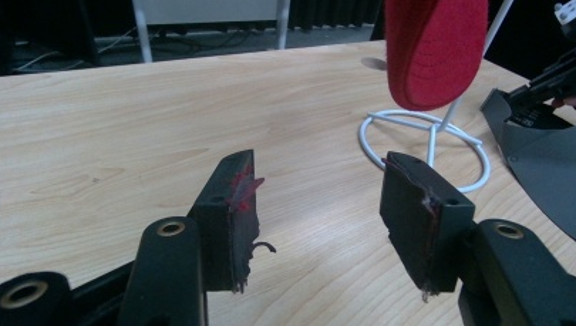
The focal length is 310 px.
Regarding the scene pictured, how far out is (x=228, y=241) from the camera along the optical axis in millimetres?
74

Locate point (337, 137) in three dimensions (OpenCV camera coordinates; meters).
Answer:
(0.053, -0.027, 0.326)

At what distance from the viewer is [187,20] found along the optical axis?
153.8 centimetres

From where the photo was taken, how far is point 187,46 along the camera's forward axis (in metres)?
1.90

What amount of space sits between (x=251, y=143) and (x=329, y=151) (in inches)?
3.04

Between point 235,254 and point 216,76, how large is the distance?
356mm

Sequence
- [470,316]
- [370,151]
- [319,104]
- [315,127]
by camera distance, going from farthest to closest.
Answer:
1. [319,104]
2. [315,127]
3. [370,151]
4. [470,316]

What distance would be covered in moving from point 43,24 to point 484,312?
1846 millimetres

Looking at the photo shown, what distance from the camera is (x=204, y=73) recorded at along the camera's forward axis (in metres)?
0.40

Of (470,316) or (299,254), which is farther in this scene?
(299,254)

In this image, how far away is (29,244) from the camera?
19.6 cm

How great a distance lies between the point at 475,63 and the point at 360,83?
0.976 ft

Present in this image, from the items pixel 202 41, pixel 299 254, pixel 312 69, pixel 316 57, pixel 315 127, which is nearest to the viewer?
pixel 299 254

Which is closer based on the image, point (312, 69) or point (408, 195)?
point (408, 195)

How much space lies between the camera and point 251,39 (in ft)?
6.98

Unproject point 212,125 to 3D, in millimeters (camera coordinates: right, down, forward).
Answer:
(-76, -37, 314)

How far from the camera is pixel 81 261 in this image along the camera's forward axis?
0.19m

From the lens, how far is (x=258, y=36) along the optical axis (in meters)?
2.17

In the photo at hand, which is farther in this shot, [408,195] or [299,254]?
[299,254]

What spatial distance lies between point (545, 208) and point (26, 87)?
52.7 cm

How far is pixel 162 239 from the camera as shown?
0.07 meters

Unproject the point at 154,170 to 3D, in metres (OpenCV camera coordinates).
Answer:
(-0.111, 0.006, 0.258)

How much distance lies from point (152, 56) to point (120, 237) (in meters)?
1.78
